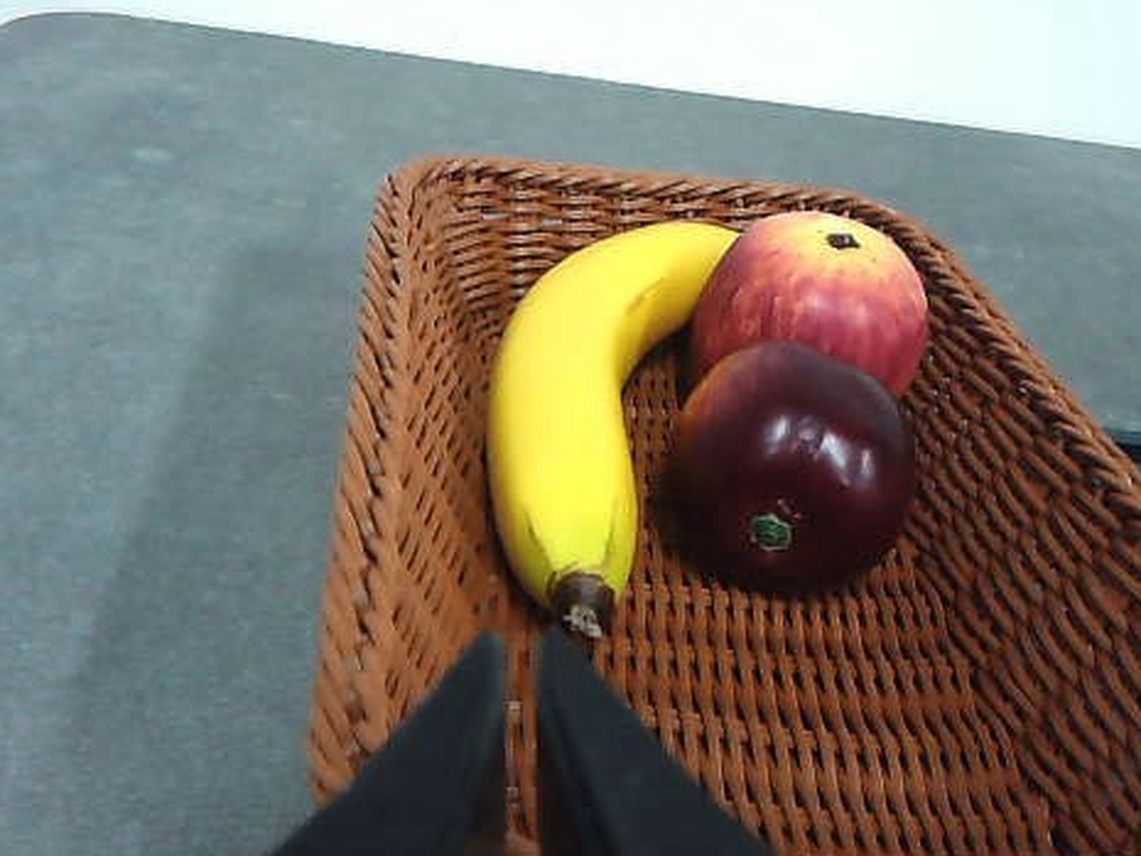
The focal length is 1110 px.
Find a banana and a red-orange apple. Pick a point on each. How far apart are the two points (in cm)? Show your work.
Banana: pixel (580, 408), depth ≈ 29.1 cm
Red-orange apple: pixel (818, 290), depth ≈ 31.7 cm
Gap in the image plane ≈ 7.7 cm
Depth gap = 31.7 − 29.1 = 2.6 cm
Total distance = √(gap in the image plane² + depth gap²) = √(7.7² + 2.6²) = 8.1 cm
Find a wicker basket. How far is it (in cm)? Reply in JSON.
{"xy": [1093, 616], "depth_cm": 26.3}
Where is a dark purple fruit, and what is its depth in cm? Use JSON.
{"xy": [793, 462], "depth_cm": 27.3}
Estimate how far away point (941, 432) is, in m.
0.33
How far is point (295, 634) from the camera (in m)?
0.28
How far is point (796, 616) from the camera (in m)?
0.29
